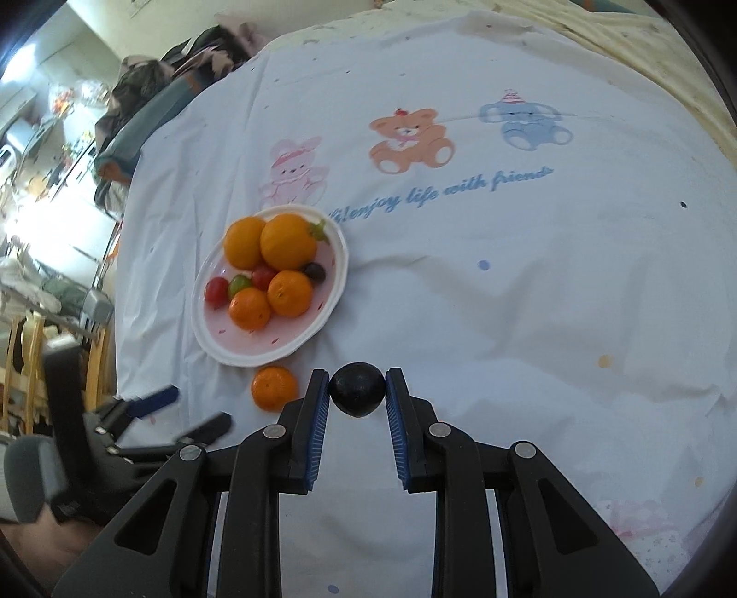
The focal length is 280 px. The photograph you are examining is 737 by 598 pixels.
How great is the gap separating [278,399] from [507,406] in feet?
0.614

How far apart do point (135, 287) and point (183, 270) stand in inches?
5.08

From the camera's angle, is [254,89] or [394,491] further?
[254,89]

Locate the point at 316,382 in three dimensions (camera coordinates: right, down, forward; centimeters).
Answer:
(-1.6, 3.0, 11.0)

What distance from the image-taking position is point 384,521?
0.167m

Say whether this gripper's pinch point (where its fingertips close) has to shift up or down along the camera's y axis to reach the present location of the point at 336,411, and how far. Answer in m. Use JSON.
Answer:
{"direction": "down", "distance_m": 0.053}

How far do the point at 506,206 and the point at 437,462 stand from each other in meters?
0.251

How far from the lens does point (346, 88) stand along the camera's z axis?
405 millimetres

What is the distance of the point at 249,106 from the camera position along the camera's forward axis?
461 mm

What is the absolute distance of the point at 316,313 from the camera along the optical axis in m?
0.272

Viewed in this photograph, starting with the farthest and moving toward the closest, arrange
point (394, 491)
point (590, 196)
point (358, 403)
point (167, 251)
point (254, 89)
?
1. point (254, 89)
2. point (167, 251)
3. point (590, 196)
4. point (394, 491)
5. point (358, 403)

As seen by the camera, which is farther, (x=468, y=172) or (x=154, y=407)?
(x=468, y=172)

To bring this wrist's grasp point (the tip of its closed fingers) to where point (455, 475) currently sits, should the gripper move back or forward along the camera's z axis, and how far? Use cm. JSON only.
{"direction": "back", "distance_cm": 7.2}

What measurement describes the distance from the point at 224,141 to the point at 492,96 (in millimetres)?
484

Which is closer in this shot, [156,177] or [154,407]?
[154,407]

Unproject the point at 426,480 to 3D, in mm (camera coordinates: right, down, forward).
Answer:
(18, 46, 63)

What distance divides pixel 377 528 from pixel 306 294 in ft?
0.710

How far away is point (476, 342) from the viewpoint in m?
0.209

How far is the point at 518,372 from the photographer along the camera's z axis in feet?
0.617

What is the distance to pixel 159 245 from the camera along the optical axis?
39.9 centimetres

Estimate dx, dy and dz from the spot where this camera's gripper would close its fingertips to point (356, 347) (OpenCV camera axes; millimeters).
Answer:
(-2, -1, 111)

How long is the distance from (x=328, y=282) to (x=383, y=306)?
0.066 metres

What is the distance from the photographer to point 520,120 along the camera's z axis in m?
0.265

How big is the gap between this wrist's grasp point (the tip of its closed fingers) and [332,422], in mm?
115

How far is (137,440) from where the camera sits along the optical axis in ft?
0.840

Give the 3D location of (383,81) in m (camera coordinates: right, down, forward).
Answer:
(0.046, -0.395, 0.382)

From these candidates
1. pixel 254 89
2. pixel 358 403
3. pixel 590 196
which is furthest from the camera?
pixel 254 89
